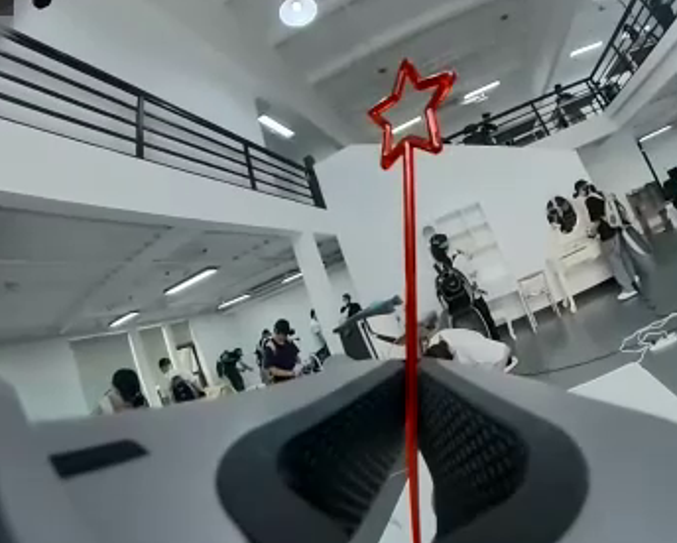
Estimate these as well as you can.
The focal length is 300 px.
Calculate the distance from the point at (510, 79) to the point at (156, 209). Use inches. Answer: Roughly 361.5 in.
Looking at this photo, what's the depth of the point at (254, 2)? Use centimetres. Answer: It's about 386.1 cm away.
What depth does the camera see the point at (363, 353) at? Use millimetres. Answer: I'd estimate 3332 mm.
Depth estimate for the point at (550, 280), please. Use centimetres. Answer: It's roughly 328.9 cm from the lens.
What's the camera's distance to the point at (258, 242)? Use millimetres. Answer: It's roughly 4739 mm from the lens.
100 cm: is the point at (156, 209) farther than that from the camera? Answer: Yep
